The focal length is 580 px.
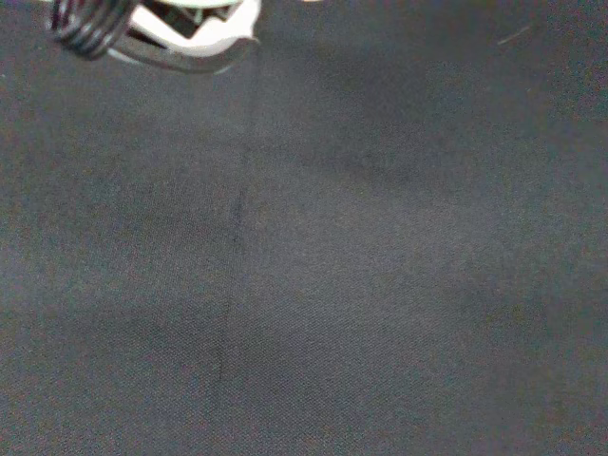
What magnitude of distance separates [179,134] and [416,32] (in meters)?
0.137

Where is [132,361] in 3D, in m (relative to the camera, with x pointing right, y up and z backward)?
(-0.055, -0.042, -0.184)

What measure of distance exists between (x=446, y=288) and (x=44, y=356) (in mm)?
141

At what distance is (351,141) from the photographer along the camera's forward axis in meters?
0.249

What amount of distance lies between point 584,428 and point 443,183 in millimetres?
106

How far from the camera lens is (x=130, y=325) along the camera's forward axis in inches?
7.47

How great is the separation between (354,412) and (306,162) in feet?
0.330

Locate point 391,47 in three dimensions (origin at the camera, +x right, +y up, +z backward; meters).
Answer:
(0.041, 0.088, -0.284)

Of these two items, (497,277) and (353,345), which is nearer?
(353,345)

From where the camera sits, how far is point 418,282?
220 mm

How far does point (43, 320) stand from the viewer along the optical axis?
0.606ft

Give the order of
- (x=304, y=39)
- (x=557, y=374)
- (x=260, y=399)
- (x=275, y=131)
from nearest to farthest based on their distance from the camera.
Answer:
(x=260, y=399) → (x=557, y=374) → (x=275, y=131) → (x=304, y=39)

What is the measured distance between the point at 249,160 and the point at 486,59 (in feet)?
0.462

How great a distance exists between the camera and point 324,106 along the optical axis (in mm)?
256

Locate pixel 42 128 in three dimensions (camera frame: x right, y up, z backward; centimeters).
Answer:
(-9.9, 3.8, -22.0)

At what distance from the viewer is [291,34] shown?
27.4cm

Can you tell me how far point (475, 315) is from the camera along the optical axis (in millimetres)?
218

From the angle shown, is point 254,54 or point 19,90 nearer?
point 19,90

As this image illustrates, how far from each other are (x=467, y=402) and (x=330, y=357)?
5.0 centimetres

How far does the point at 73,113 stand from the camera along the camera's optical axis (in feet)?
0.743

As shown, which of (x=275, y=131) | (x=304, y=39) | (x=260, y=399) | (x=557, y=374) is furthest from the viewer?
(x=304, y=39)

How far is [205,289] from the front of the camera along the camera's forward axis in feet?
0.660

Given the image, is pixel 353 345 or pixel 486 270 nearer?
pixel 353 345
